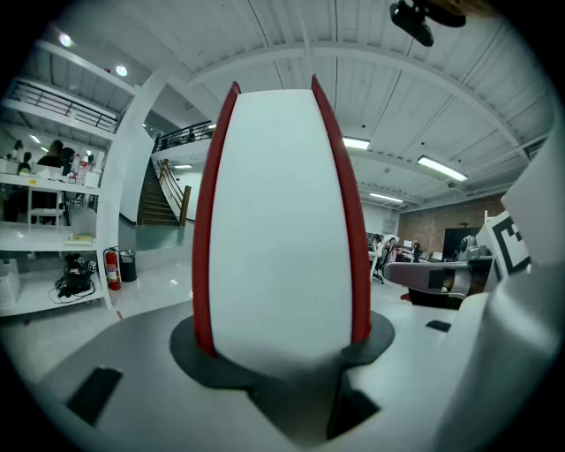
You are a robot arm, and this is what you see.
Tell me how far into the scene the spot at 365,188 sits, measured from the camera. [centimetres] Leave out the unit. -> 420
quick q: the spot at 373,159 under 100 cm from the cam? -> nope
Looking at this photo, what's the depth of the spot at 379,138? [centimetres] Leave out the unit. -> 191
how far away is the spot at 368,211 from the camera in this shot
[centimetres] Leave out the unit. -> 495
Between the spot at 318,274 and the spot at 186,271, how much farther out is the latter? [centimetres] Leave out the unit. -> 169
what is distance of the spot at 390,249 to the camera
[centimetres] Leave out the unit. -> 270
